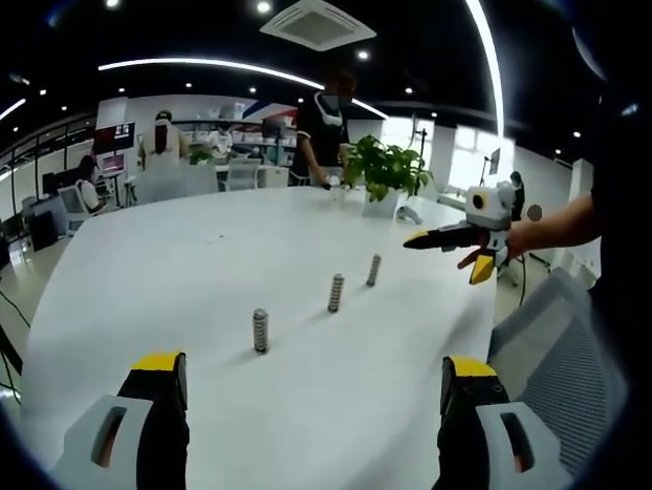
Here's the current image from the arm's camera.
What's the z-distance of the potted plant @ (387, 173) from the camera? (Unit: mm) 829 millimetres
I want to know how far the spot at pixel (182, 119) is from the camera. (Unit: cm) 350.5 centimetres
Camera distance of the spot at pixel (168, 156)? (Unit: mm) 1691 millimetres
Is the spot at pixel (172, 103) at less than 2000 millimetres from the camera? no
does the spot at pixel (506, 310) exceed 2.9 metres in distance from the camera no
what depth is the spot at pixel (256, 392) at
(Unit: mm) 170 millimetres
